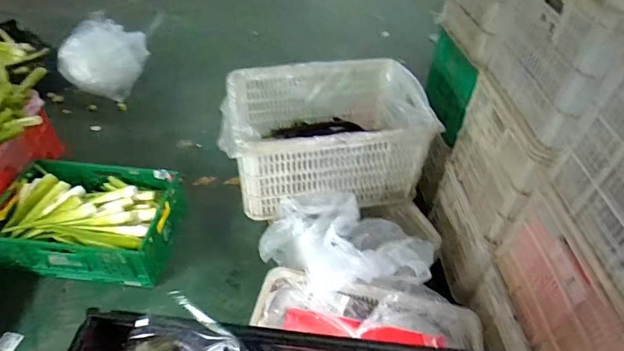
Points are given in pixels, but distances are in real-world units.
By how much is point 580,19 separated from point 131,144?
216.0cm

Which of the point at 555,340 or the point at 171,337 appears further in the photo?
the point at 555,340

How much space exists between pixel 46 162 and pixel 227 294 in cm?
102.4

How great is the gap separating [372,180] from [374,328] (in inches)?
19.13

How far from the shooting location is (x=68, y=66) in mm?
2477

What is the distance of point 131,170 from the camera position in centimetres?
179.9

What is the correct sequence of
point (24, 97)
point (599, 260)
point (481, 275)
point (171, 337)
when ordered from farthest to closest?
point (24, 97)
point (481, 275)
point (599, 260)
point (171, 337)

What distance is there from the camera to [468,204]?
1344 millimetres

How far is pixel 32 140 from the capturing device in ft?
6.18

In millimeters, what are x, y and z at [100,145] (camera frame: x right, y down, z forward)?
(-1177, -166, 2284)

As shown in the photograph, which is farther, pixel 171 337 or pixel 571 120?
pixel 571 120

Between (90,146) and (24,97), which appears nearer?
(24,97)

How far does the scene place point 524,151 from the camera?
3.321 feet

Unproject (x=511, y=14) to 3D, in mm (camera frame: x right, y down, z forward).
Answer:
(514, -415, 1057)

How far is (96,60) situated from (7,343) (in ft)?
5.47

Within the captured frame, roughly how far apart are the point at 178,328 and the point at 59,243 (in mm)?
1323

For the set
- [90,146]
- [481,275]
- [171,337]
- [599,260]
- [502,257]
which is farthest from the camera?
[90,146]

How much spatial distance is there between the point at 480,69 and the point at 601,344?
79.0 centimetres

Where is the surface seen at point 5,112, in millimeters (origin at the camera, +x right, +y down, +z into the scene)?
(-1306, -269, 1744)

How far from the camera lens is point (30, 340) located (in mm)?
1473

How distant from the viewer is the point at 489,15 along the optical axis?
1.18 metres

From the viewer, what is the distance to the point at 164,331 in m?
0.40

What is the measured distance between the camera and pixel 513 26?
3.437ft
